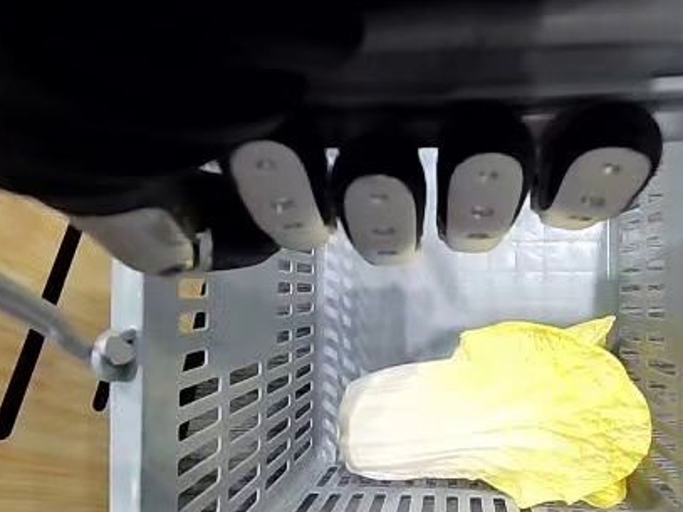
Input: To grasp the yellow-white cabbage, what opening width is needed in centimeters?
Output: 9.6 cm
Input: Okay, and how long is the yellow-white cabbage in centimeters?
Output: 18.3 cm
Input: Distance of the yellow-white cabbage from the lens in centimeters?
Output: 30.1 cm
